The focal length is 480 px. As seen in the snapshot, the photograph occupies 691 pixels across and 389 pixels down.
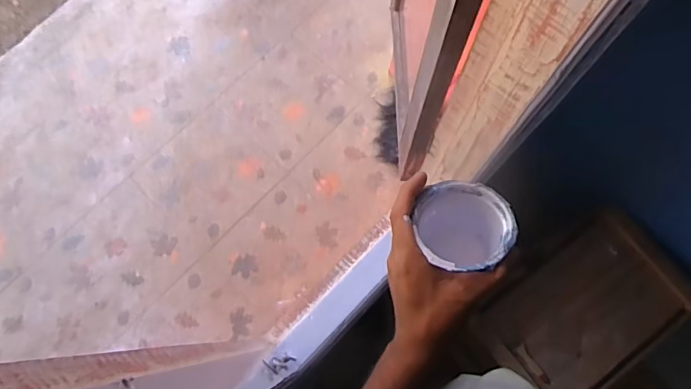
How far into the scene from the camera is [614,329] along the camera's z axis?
1.274m

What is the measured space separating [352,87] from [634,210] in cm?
103.6

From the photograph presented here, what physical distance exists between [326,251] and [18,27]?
171.5 centimetres

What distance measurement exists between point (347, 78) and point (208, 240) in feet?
2.626

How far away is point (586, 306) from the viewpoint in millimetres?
1284

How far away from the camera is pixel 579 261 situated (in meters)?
1.298

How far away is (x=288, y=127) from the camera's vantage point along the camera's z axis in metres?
1.811

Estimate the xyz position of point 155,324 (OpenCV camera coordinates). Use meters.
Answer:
(-0.621, 0.426, 1.574)

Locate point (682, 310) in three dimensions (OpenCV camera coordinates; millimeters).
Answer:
(900, 309, 1285)

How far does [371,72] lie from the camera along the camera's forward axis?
6.066ft

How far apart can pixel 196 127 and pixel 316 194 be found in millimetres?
531

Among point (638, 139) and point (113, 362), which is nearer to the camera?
point (113, 362)

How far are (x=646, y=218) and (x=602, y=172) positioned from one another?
0.176 m

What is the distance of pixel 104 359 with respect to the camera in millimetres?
346

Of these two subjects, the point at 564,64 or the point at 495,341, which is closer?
the point at 564,64

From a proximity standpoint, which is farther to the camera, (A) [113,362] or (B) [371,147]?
(B) [371,147]

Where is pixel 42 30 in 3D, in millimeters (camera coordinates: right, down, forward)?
(-1268, -684, 2010)

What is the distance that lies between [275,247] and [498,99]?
3.982ft

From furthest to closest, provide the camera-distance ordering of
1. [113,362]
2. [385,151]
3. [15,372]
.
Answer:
[385,151]
[113,362]
[15,372]

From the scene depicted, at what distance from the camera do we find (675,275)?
4.238 feet

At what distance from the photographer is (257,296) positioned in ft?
5.339

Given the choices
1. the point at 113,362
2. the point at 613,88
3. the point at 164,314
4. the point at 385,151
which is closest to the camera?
the point at 113,362

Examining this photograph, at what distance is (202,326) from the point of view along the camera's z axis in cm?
159.0
